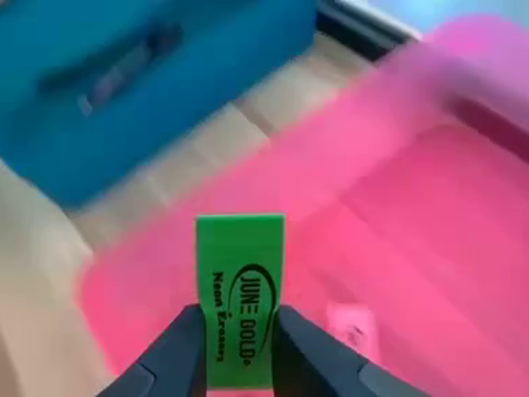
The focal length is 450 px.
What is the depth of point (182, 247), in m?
0.244
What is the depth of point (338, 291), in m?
0.246
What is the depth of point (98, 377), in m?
0.256
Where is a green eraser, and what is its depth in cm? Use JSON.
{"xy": [241, 298], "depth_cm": 9.7}
